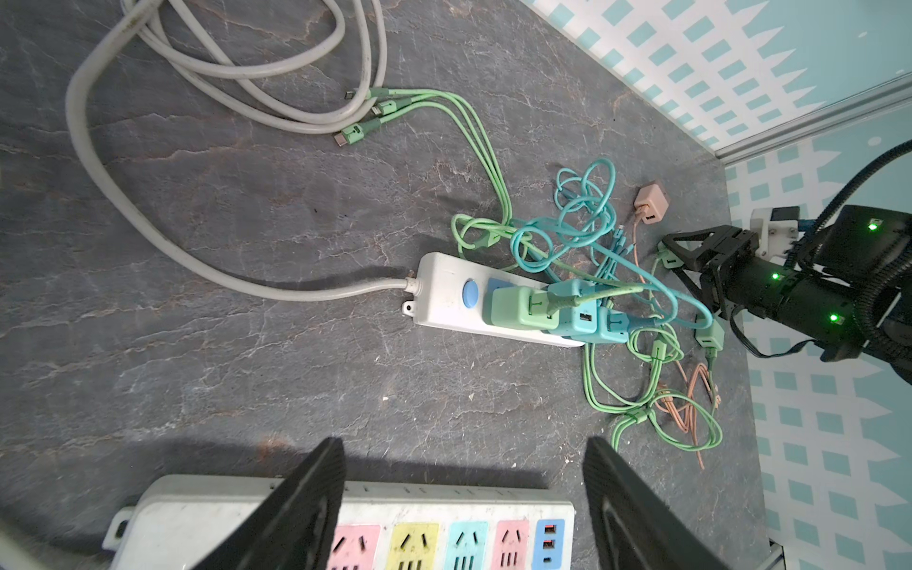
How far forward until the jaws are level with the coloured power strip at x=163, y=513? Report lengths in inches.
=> 1.0 in in the pointing direction.
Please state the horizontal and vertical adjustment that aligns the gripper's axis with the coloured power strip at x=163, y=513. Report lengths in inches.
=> Move 5.3 in left and 2.7 in down.
